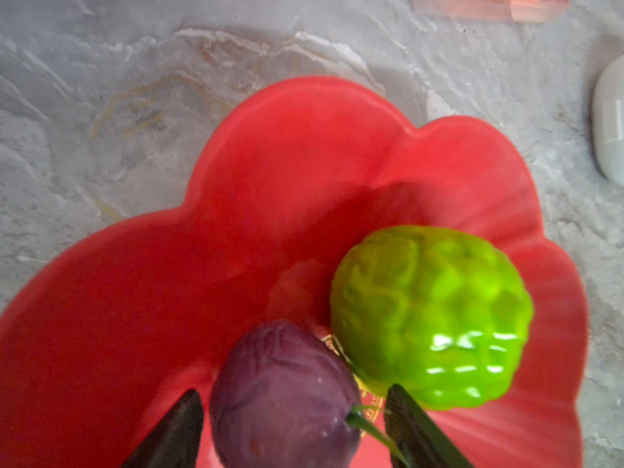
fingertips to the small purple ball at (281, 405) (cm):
1.3
